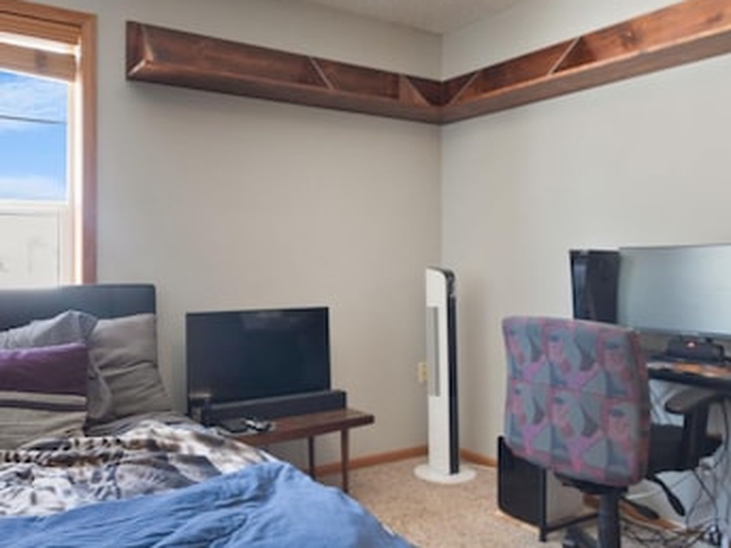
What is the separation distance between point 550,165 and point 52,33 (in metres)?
2.60

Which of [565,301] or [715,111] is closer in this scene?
[715,111]

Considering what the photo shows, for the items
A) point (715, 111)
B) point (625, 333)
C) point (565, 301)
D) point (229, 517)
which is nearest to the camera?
point (229, 517)

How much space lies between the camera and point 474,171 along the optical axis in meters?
4.06

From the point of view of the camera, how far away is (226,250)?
11.2ft

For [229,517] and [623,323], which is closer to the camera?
[229,517]

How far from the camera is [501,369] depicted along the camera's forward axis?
392 cm

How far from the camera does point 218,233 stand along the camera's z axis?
11.1 ft

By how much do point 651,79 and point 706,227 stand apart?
0.75 metres

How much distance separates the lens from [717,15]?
2.75 m

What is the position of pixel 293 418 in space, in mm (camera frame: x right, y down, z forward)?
(-364, 707, 3221)

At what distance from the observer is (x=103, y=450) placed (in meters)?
1.93

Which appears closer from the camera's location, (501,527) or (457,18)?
(501,527)

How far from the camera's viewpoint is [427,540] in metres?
2.96

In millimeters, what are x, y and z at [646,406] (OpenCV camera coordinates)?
(893, 421, 2217)

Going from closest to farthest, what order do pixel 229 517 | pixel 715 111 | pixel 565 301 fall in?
1. pixel 229 517
2. pixel 715 111
3. pixel 565 301

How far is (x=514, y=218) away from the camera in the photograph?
3.82 metres

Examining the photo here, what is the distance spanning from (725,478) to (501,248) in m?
1.56

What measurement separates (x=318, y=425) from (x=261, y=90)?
1701 mm

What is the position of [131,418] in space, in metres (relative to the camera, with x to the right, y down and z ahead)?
(-0.92, 0.56, 2.50)

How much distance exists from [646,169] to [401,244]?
144cm

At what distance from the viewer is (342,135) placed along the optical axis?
3.84m

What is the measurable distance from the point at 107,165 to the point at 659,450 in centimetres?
258
